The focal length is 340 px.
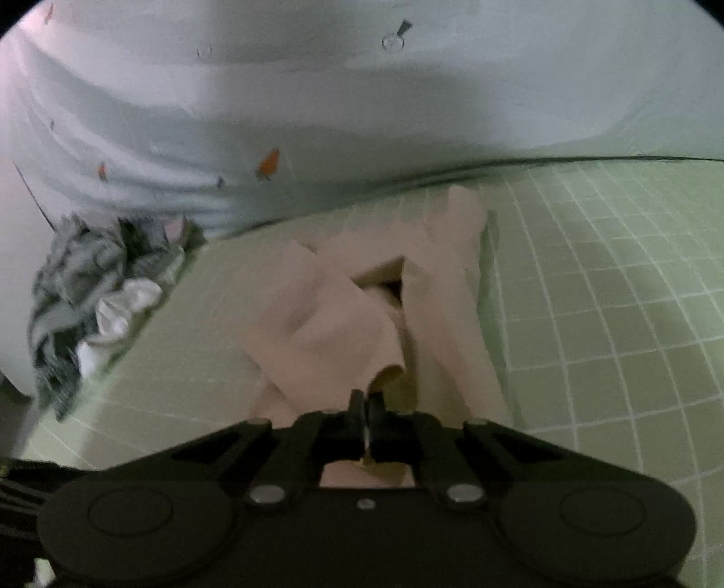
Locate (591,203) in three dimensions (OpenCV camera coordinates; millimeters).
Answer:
(253, -125, 311)

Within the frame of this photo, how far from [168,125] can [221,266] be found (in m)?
0.286

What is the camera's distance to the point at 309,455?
0.231 feet

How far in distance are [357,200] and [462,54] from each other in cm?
28.3

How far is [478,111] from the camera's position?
0.373 m

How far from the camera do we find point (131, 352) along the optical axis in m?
0.427

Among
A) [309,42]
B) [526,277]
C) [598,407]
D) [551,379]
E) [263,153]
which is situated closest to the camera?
[598,407]

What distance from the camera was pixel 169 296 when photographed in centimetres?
53.3

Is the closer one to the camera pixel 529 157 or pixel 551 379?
pixel 551 379

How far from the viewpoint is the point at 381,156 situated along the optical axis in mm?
448

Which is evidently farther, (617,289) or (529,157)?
(529,157)

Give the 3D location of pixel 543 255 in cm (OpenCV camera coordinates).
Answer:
(15.8, -5.2, 27.6)

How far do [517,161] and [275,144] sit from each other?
36.2 centimetres

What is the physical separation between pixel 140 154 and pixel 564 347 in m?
0.753

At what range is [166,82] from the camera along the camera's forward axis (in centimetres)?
38.7

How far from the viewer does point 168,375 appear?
340 millimetres

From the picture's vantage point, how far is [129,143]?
1.581ft
